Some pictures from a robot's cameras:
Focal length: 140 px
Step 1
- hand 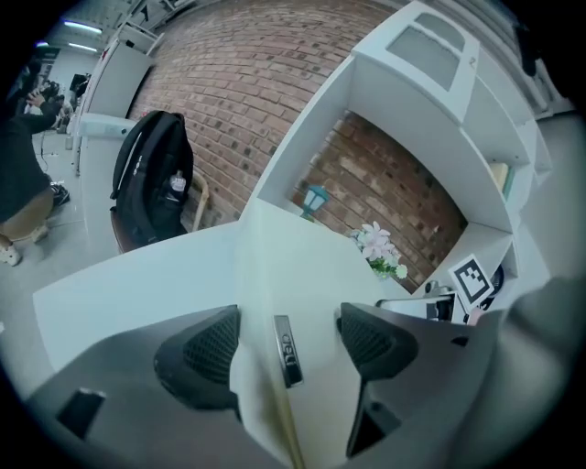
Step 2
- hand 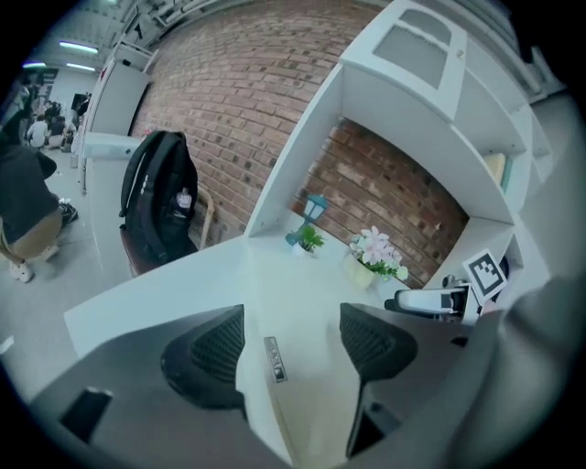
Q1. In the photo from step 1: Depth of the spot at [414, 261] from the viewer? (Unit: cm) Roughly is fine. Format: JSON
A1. {"answer_cm": 53}

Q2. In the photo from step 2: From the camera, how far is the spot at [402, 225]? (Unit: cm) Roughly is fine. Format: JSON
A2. {"answer_cm": 52}

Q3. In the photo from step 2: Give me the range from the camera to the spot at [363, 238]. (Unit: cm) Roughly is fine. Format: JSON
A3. {"answer_cm": 36}

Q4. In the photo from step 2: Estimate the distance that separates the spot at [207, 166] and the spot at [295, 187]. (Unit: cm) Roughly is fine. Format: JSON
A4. {"answer_cm": 60}

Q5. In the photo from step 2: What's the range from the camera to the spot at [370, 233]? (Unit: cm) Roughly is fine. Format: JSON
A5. {"answer_cm": 35}

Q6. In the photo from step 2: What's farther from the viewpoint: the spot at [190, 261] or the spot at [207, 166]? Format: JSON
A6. {"answer": "spot at [207, 166]"}

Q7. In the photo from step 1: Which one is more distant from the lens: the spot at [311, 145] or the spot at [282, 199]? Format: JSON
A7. {"answer": "spot at [282, 199]"}

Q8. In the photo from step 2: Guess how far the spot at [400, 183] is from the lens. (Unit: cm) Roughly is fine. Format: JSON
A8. {"answer_cm": 48}

